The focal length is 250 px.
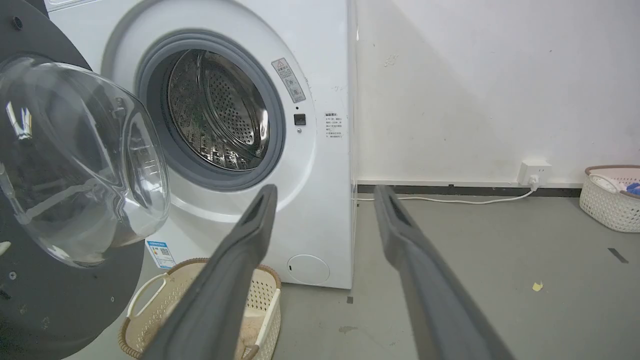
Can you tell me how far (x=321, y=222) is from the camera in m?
0.562

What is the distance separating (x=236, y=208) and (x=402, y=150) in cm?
70.0

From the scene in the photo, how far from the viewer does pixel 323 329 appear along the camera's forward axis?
23.37 inches

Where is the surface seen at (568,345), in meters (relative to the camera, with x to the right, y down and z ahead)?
(0.551, 0.374, 0.501)

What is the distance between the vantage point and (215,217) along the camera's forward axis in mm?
621

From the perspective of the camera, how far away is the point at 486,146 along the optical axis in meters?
0.942

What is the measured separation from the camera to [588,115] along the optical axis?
2.707 feet

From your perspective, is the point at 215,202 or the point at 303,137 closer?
the point at 303,137

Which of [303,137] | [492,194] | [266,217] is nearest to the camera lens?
[266,217]

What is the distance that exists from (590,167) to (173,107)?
143.3 centimetres

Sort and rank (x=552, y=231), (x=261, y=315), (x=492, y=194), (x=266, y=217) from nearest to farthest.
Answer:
(x=266, y=217)
(x=261, y=315)
(x=552, y=231)
(x=492, y=194)

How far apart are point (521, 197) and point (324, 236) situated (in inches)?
36.05

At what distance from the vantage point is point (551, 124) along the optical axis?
86.4 cm

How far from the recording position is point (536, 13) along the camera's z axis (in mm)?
725

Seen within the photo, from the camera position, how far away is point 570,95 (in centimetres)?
80.9

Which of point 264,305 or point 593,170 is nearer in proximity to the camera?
point 264,305

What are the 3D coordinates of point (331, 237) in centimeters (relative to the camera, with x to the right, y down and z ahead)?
(3.0, 14.2, 57.7)

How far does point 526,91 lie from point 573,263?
57.2cm

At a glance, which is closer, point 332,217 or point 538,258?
point 332,217

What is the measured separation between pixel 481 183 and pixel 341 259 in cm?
75.4

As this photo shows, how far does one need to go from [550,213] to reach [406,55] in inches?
31.42

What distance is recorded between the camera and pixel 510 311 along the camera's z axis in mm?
590

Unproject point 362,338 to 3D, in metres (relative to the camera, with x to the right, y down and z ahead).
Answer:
(0.101, 0.381, 0.569)
